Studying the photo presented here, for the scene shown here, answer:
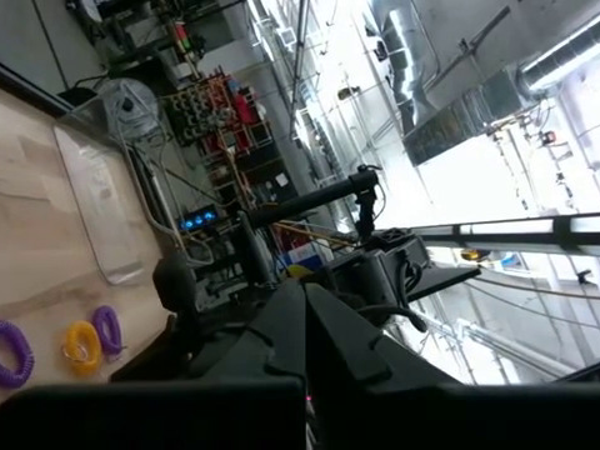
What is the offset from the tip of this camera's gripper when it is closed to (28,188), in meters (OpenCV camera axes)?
(-0.327, -0.064, 0.348)

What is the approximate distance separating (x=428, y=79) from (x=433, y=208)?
1.11 m

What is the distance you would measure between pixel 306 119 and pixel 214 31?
1.17 meters

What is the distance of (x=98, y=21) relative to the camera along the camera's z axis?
2.92m

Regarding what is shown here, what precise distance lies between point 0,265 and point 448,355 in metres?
4.29

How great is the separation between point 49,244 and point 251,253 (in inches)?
20.60

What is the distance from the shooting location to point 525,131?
2.66m

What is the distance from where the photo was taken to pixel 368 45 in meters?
3.67

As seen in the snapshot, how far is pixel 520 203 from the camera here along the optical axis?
284.5 centimetres

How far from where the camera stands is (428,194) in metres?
3.79

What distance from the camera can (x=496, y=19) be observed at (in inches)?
99.97

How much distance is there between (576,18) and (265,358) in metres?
2.68

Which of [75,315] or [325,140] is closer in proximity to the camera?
[75,315]

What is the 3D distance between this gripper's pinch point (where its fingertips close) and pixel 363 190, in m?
1.10

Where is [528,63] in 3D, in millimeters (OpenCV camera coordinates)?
(1205, -859, 2234)

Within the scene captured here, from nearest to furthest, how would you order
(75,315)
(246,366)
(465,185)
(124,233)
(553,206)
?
1. (246,366)
2. (75,315)
3. (124,233)
4. (553,206)
5. (465,185)

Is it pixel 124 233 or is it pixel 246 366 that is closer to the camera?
pixel 246 366

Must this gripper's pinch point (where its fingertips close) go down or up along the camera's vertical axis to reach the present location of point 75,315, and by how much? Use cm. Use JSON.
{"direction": "down", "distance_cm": 8.5}

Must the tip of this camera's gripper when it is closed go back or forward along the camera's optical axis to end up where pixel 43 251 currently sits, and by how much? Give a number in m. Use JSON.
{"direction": "forward", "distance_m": 0.323}

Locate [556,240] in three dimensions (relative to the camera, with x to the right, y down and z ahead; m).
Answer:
(1.552, 0.096, 2.561)

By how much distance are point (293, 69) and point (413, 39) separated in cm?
108.7

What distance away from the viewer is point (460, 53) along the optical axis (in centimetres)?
295.6

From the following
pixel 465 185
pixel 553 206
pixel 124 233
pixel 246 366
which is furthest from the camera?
pixel 465 185

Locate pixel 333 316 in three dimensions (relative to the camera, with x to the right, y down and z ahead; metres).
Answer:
(0.007, 0.019, 0.083)

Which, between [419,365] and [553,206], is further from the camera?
[553,206]

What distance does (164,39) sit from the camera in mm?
2913

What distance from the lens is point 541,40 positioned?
2334 millimetres
